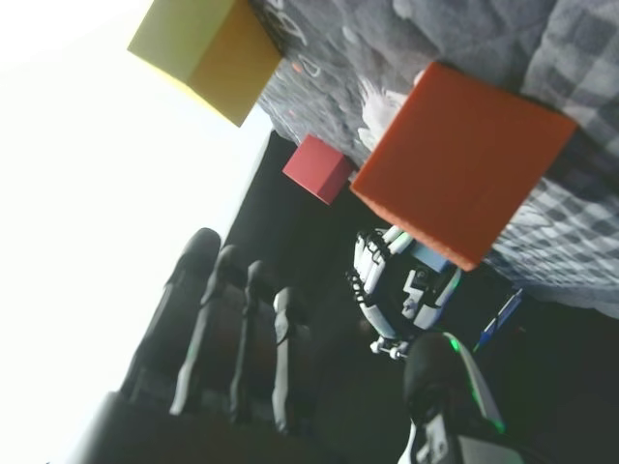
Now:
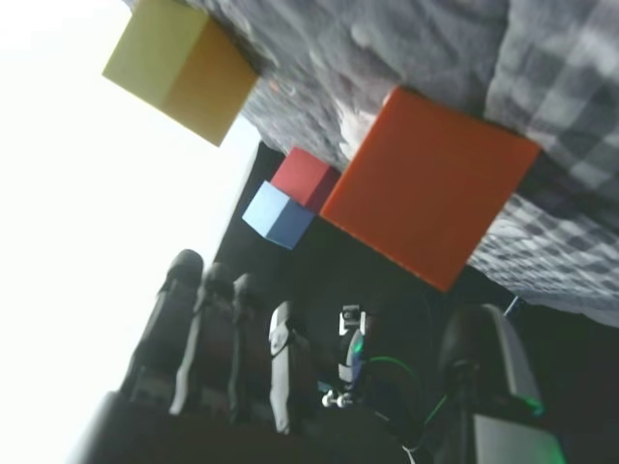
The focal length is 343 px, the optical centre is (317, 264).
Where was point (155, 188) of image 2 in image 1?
[165, 175]
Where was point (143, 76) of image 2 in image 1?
[170, 51]
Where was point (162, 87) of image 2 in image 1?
[188, 62]
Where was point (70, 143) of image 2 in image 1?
[82, 126]
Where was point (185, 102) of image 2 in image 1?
[210, 79]
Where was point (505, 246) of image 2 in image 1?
[521, 236]
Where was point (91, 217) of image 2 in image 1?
[101, 201]
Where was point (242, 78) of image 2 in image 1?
[268, 57]
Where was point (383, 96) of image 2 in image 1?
[416, 72]
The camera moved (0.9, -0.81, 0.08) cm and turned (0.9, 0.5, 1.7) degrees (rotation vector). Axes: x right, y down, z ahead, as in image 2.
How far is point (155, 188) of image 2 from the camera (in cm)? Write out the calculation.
In image 1: (165, 175)
Lens distortion: small
Corrected for the turn = (165, 175) rotated by (-0.9, -0.5, -1.7) degrees = (159, 185)
Disparity in x = 159 - 155 = 4 px, too small to triangulate
Estimated depth: about 61.1 cm
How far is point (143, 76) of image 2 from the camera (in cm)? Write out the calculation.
In image 1: (170, 51)
Lens distortion: too large to triangulate
Estimated depth: about 16.5 cm
